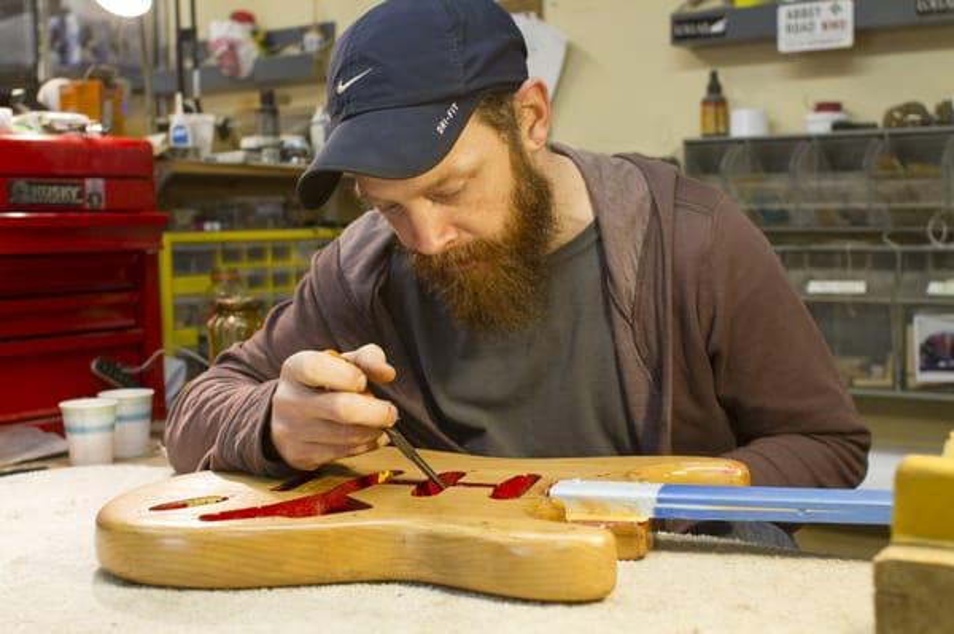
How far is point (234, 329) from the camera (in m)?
1.797
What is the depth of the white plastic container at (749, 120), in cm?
261.1
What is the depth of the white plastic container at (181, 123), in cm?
220.3
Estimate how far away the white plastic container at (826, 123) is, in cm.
252.0
